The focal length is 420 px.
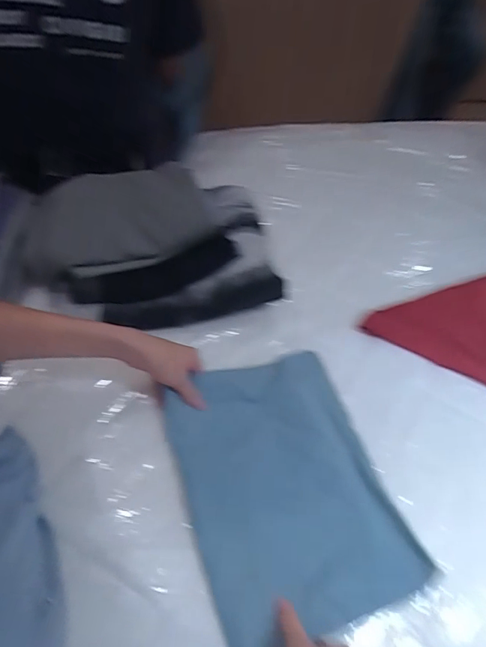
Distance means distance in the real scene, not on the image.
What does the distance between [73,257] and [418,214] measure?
2.216 ft

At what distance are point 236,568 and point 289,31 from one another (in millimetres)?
759

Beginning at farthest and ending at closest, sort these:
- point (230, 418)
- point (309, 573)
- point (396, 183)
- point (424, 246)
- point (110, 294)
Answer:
point (396, 183)
point (424, 246)
point (110, 294)
point (230, 418)
point (309, 573)

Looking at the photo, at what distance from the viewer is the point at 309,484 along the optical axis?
0.514 meters

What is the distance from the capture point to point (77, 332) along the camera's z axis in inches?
18.53

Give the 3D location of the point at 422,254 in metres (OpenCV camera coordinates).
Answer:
(0.339, -0.130, 0.795)

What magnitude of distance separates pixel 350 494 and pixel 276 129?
0.858m

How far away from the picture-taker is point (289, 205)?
0.826 meters

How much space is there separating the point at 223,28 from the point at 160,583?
792 millimetres

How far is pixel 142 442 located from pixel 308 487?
0.215 meters

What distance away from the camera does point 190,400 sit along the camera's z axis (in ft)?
1.795

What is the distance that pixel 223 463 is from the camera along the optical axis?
524 mm

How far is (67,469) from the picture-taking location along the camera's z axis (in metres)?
0.527

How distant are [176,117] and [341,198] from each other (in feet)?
1.281

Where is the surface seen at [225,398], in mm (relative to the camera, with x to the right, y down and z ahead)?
(-24, 101, 566)

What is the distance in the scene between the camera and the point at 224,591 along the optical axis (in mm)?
450

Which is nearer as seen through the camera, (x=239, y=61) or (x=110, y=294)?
(x=110, y=294)

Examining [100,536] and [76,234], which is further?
[76,234]

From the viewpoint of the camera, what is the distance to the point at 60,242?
61.0cm

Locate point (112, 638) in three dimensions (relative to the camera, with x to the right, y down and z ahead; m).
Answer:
(-0.131, 0.318, 0.425)

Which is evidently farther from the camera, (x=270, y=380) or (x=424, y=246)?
(x=424, y=246)

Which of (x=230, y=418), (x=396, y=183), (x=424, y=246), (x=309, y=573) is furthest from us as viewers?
(x=396, y=183)

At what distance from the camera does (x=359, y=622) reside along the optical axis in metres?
0.441
